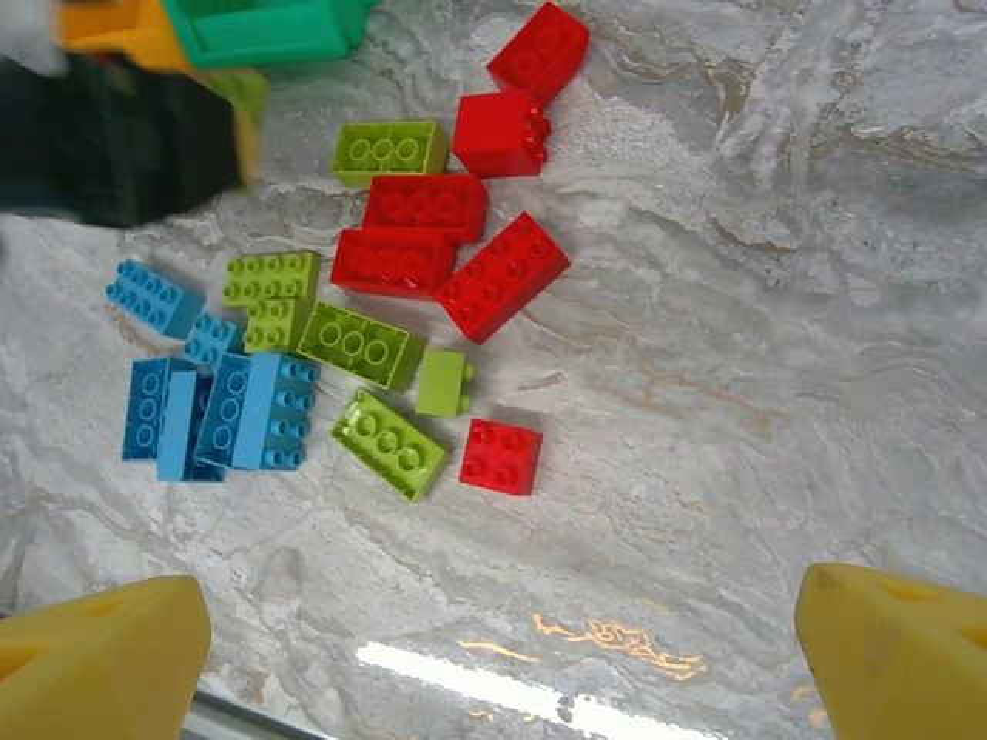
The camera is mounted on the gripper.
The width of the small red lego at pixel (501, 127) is 5.0 centimetres.
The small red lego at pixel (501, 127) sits 30.3 centimetres from the camera.
